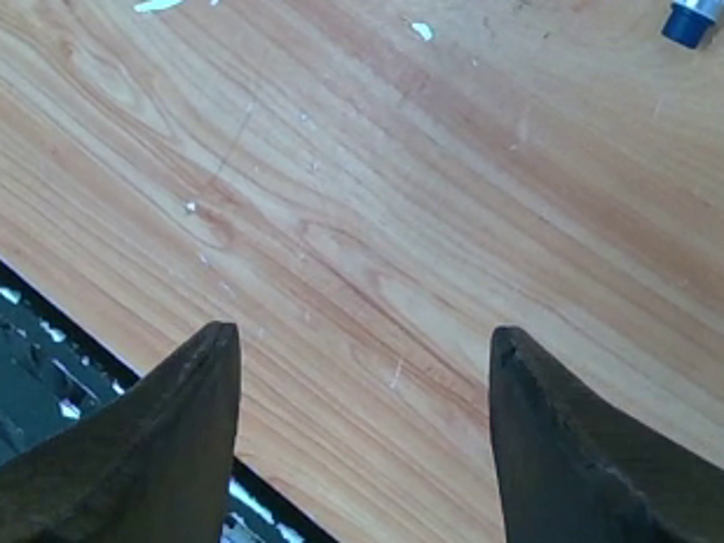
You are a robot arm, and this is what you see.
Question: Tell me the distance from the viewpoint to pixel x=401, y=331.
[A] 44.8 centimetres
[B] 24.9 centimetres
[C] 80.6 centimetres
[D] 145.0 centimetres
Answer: [B]

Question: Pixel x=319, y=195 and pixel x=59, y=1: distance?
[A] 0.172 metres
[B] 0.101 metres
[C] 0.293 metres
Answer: [B]

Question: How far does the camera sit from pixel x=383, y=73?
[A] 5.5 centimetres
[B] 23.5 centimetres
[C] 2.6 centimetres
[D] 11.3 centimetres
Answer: [B]

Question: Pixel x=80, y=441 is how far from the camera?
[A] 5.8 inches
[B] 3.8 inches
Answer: [B]

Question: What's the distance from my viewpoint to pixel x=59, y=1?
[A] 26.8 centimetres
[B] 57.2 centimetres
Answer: [A]

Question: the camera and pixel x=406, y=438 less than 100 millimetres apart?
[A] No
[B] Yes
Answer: [A]

